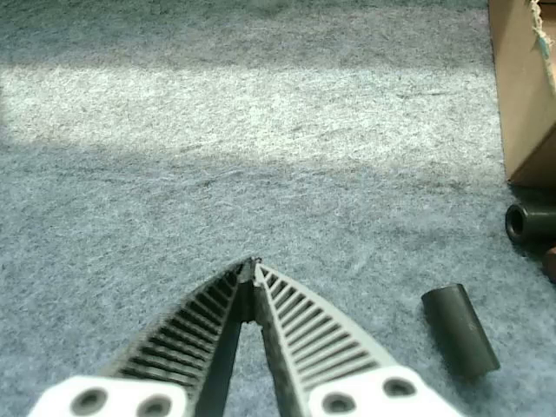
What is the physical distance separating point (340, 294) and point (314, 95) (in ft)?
0.403

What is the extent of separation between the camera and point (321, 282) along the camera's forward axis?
181 mm

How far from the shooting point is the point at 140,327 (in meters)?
0.177

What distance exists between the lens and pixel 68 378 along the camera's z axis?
168 mm

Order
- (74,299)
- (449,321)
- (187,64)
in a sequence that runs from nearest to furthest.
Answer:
(449,321), (74,299), (187,64)

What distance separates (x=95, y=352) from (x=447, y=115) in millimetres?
218

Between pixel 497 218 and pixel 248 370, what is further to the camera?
pixel 497 218

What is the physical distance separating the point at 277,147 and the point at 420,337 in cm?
12.1

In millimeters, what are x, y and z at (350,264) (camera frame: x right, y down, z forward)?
(34, 26, 184)

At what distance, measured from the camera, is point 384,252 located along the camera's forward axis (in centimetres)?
18.6

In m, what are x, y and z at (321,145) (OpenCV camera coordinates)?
(0.024, -0.035, 0.219)

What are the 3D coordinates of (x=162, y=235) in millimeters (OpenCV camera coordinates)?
(-58, 14, 199)

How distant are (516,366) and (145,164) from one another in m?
0.203

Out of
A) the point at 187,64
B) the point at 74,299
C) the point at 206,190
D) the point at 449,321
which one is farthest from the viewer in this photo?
the point at 187,64

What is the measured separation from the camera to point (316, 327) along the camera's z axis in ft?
0.323

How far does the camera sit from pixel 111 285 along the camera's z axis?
18.8 centimetres

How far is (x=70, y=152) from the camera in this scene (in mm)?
230

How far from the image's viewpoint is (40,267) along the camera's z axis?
0.195m

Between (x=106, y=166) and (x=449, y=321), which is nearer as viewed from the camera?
(x=449, y=321)

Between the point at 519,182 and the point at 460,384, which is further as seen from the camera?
the point at 519,182

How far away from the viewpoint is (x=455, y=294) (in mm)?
160

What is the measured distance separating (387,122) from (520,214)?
83 millimetres

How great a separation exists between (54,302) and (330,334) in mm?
150
